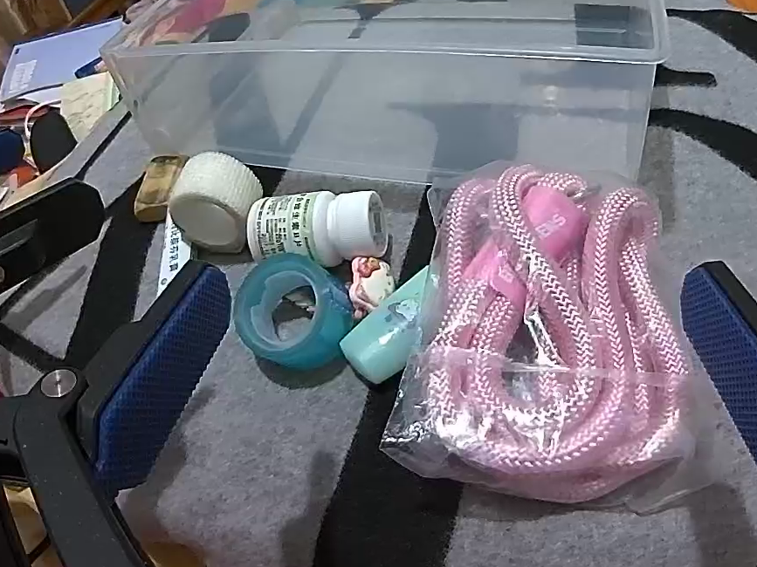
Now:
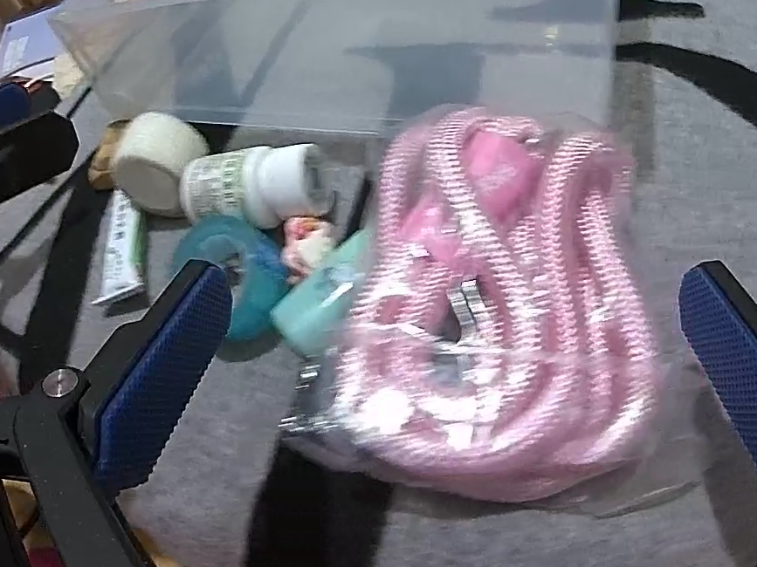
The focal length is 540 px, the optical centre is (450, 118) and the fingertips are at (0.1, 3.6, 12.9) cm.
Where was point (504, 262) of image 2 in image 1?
[563, 297]
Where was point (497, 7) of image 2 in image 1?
[533, 74]
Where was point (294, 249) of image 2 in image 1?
[359, 286]
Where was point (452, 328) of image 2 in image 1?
[518, 353]
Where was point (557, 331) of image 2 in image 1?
[609, 352]
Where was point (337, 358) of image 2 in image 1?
[426, 378]
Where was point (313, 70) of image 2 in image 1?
[356, 121]
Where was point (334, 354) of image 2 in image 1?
[422, 375]
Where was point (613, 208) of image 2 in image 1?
[646, 254]
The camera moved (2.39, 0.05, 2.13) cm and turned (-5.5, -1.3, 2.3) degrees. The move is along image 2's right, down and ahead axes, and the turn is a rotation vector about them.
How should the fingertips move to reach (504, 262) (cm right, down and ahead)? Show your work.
In image 1: (563, 297)
Lens distortion: small
With the camera's turn undone = (563, 297) rotated by (5.5, 1.3, -2.3) degrees = (579, 237)
Parallax in x = 579 - 504 = 75 px
Pixels from centre = 579 - 450 = 129 px
Depth = (focal length * move right - pixels from centre * move ahead) / parallax = (540 * 2.39 - 129 * 2.13) / 75 = (1290.6 - 274.77) / 75 = 1015.83 / 75 = 13.5 cm
Right of the camera = (x - centre x) * depth / focal length = (504 - 450) * 13.5 / 540 = 1.4 cm
Down from the camera = (y - centre y) * depth / focal length = (262 - 118) * 13.5 / 540 = 3.6 cm
Offset = (right, down, depth) - fingertips = (1.4, 3.6, 13.5) - (0.1, 3.6, 12.9) = (1.3, 0.0, 0.6) cm
Would the fingertips close on that exact spot? maybe
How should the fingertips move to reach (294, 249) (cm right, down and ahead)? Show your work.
In image 1: (359, 286)
Lens distortion: small
With the camera's turn undone = (359, 286) rotated by (5.5, 1.3, -2.3) degrees = (379, 233)
Parallax in x = 379 - 294 = 85 px
Pixels from centre = 379 - 450 = -71 px
Depth = (focal length * move right - pixels from centre * move ahead) / parallax = (540 * 2.39 - (-71) * 2.13) / 85 = (1290.6 - (-151.23)) / 85 = 1441.83 / 85 = 17.0 cm
Right of the camera ≈ -5.1 cm
Down from the camera ≈ 4.3 cm
Offset = (right, down, depth) - fingertips = (-5.1, 4.3, 17.0) - (0.1, 3.6, 12.9) = (-5.2, 0.7, 4.1) cm
Would the fingertips close on that exact spot? no
